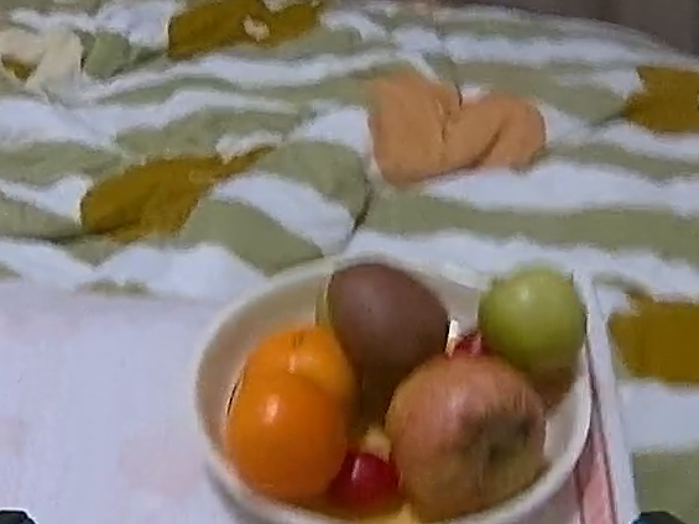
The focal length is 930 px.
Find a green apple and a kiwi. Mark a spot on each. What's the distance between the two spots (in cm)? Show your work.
Green apple: pixel (531, 315), depth: about 44.1 cm
Kiwi: pixel (386, 315), depth: about 43.6 cm
Gap across the image: about 7.1 cm
Depth gap = 44.1 - 43.6 = 0.5 cm
Distance = sqrt(gap across the image^2 + depth gap^2) = sqrt(7.1^2 + 0.5^2) = 7.1 cm
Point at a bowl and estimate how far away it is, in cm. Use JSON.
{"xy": [290, 298], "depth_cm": 51.9}
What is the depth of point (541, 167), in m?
1.028
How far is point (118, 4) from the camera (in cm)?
134.3
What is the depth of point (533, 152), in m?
1.044
